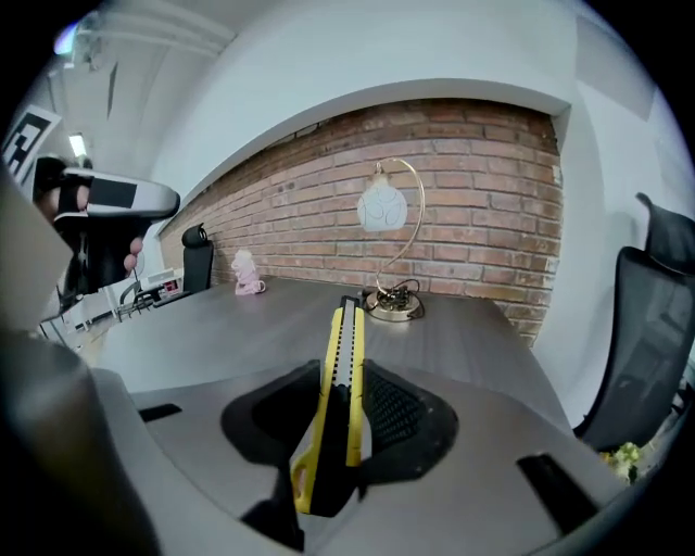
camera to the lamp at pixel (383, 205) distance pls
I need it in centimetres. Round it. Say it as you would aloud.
thirty-six centimetres

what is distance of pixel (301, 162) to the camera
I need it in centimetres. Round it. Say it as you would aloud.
sixty-one centimetres

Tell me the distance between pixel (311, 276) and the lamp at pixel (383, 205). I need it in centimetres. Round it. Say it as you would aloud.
forty-nine centimetres

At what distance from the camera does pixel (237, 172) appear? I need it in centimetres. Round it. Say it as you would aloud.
seventy-nine centimetres

